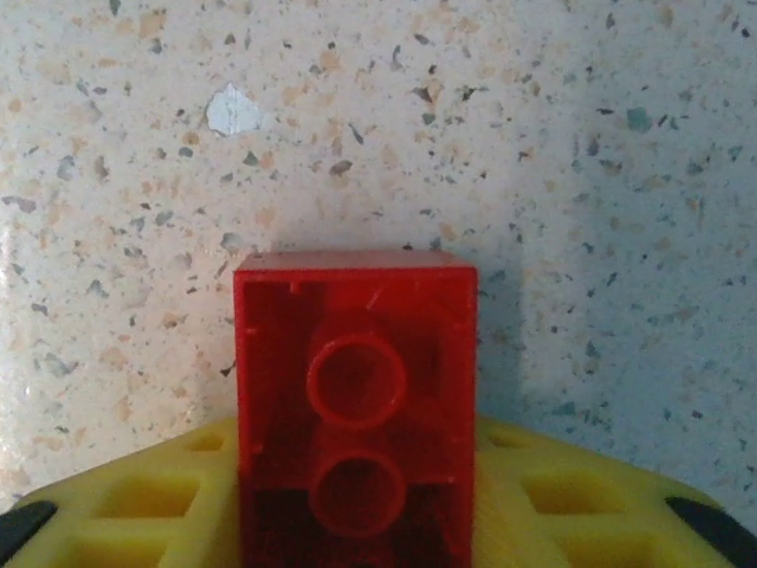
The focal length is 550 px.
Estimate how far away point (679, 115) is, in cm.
9.7
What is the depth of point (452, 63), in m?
0.092
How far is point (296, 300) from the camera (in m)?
0.084
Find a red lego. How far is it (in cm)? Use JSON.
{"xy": [356, 342], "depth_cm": 7.3}
